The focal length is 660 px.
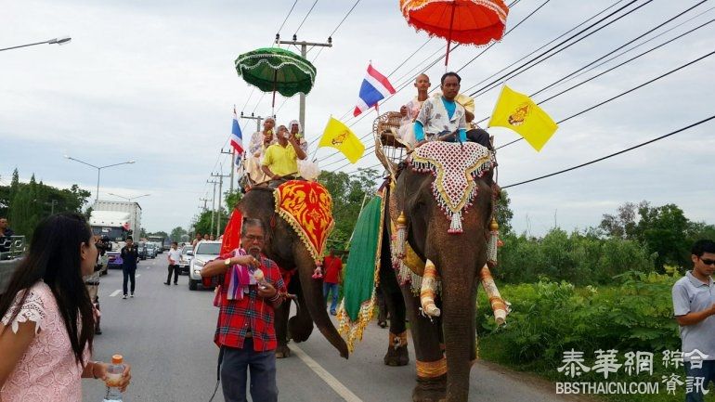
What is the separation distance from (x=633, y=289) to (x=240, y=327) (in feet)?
18.0

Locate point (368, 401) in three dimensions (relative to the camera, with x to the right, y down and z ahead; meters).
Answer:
(0.11, 1.99, 6.50)

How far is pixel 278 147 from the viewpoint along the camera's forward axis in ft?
30.0

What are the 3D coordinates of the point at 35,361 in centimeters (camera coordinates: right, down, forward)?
(-126, 63, 257)

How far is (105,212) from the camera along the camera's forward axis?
35.9 m

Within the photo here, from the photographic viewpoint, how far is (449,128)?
21.0ft

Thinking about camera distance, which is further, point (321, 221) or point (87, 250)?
point (321, 221)

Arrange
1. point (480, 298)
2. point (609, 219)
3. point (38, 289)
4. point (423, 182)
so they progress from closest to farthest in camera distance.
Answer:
1. point (38, 289)
2. point (423, 182)
3. point (480, 298)
4. point (609, 219)

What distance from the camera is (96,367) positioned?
291 centimetres

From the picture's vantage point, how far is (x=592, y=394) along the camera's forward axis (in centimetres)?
699

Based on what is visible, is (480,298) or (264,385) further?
(480,298)

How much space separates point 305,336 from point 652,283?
4181 mm

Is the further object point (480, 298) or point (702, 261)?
point (480, 298)

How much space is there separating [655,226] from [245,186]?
156 feet

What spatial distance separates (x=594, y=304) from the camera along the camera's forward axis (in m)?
8.31

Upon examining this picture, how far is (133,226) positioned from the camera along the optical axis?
142 feet

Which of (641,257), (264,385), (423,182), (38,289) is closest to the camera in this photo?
(38,289)

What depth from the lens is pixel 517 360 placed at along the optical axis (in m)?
8.68

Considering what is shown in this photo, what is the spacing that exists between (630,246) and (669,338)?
2702 cm

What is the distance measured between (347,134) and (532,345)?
18.7ft

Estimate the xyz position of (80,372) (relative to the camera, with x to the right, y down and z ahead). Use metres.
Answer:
(-1.16, 0.72, 2.75)

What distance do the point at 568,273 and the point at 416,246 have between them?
2622 cm

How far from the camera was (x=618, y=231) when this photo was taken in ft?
201
